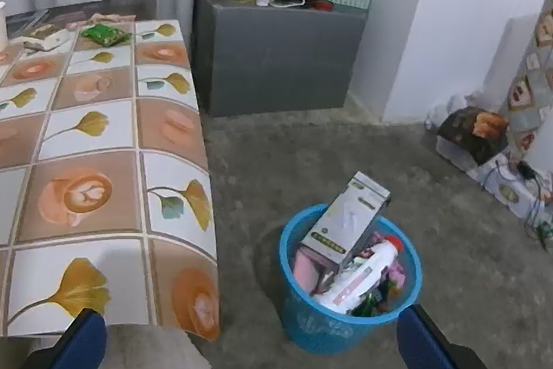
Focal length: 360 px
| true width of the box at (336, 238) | 8cm. |
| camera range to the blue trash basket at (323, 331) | 56cm. |
